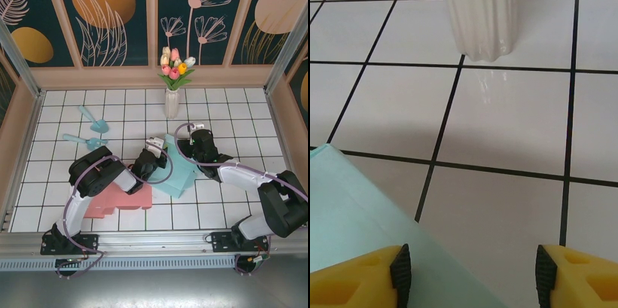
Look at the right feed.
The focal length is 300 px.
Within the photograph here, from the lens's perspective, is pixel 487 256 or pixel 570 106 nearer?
pixel 487 256

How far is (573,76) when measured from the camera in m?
0.25

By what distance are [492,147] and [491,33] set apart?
0.10m

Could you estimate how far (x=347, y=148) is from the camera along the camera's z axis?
0.25 meters

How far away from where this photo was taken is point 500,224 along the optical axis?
0.658 ft

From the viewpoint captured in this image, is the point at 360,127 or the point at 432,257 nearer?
the point at 432,257

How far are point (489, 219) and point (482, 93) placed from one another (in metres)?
0.11

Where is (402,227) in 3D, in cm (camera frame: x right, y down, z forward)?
(-2.2, 2.6, 10.6)

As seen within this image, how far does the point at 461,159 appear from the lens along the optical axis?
0.753 ft

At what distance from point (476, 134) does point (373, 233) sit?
14.8 cm

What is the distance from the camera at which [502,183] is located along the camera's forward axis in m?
0.21

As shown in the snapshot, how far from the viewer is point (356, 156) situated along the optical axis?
24.8cm

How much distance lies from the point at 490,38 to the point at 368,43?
141 millimetres

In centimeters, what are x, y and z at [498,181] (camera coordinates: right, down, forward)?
(2.5, 2.0, 21.5)

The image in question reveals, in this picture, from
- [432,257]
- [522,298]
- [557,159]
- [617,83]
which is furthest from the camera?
[617,83]

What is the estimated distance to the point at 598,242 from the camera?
0.18 m

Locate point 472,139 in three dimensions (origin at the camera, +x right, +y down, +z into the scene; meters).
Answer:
(0.007, -0.011, 0.236)

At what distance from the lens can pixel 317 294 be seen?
6.8cm

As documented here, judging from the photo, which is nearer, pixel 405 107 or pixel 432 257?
pixel 432 257

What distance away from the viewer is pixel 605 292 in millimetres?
71

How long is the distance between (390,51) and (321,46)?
85 millimetres

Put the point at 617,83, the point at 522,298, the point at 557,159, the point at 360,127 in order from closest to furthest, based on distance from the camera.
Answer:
the point at 522,298, the point at 557,159, the point at 617,83, the point at 360,127
